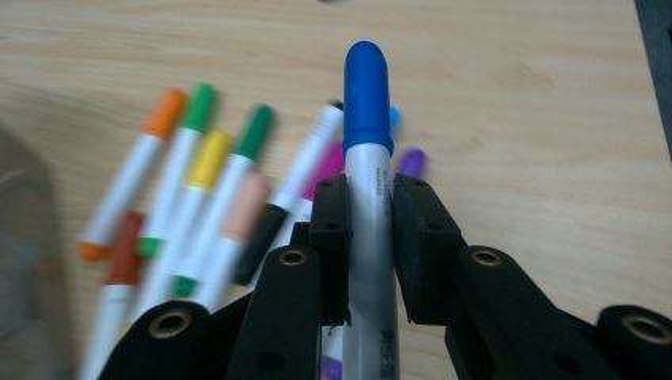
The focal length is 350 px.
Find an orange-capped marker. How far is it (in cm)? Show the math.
Position in the image: (132, 178)
Edge pixels: (87, 260), (175, 90)
Size in the image = √((175 - 87)² + (260 - 90)²) = 191 px
Actual size ≈ 13.2 cm
Depth = focal length · actual size / size in the image = 350 · 13.2 / 191 = 24.2 cm
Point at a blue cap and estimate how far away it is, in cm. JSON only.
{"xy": [366, 91], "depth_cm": 12.1}
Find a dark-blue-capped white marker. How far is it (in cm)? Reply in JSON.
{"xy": [370, 336], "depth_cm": 8.2}
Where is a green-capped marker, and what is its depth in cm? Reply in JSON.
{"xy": [198, 113], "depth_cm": 24.7}
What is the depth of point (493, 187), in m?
0.206
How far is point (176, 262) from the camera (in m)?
0.193
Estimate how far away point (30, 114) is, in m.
0.287
